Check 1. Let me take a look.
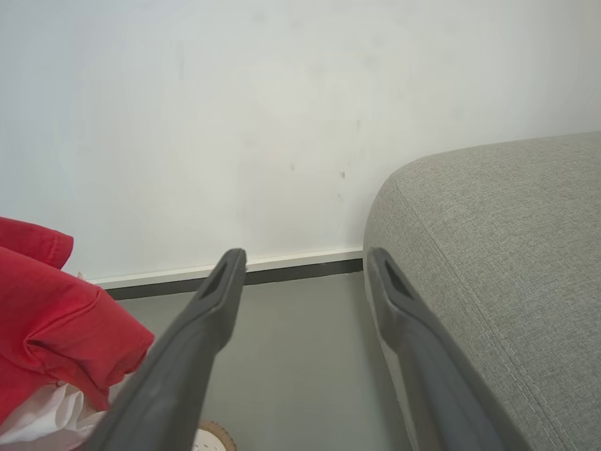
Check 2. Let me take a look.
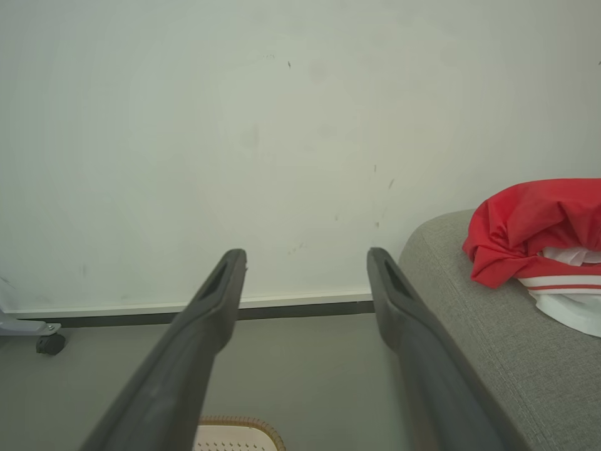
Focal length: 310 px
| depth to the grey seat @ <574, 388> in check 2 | 208 millimeters |
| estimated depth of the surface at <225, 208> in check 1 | 615 millimeters |
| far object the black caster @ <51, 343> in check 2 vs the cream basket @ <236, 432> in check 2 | the black caster |
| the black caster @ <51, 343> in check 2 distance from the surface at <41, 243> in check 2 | 264 millimeters |
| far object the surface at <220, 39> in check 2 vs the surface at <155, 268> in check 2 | the surface at <155, 268> in check 2 |
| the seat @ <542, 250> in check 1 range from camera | 226 millimeters |
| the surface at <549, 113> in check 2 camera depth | 550 millimeters |
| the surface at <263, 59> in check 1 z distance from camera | 481 millimeters |
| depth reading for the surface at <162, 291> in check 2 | 811 millimeters |
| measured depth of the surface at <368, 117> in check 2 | 591 millimeters |
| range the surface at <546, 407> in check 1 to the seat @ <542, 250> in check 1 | 121 millimeters |
